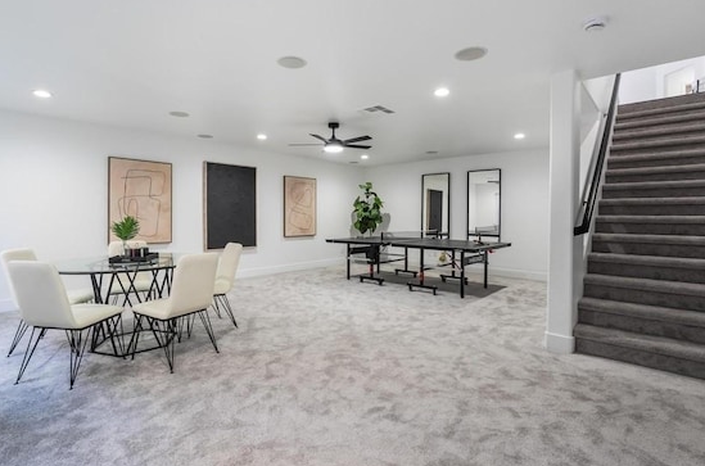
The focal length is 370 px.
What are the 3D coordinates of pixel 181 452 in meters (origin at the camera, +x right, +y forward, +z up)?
(-0.82, 1.71, -1.05)

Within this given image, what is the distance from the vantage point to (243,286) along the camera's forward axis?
5705mm

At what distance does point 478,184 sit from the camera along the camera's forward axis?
7.36m

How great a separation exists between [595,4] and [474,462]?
2.56 m

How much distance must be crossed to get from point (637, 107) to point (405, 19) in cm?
501

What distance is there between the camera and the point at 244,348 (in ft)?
10.1

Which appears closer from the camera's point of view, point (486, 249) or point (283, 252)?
point (486, 249)

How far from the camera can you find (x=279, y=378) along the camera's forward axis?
253 centimetres

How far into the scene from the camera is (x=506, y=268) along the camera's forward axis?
712 cm

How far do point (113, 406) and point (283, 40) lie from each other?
2592 millimetres

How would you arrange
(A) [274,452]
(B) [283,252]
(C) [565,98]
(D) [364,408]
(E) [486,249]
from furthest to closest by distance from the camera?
1. (B) [283,252]
2. (E) [486,249]
3. (C) [565,98]
4. (D) [364,408]
5. (A) [274,452]

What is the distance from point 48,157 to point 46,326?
3.07 metres

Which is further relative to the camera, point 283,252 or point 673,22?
point 283,252

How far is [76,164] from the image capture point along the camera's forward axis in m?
4.60

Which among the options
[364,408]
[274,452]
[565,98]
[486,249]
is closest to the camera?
[274,452]

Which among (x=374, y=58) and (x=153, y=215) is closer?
(x=374, y=58)

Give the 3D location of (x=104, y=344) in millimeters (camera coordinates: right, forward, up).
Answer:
(-2184, 3130, -982)

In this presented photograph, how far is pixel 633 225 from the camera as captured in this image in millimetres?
3859

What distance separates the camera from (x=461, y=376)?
2607 mm

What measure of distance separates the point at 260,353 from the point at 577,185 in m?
3.03

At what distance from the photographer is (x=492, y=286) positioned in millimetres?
5887

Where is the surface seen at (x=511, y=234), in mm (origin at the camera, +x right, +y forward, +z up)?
(2972, 7061, -26)

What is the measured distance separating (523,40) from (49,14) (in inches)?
121
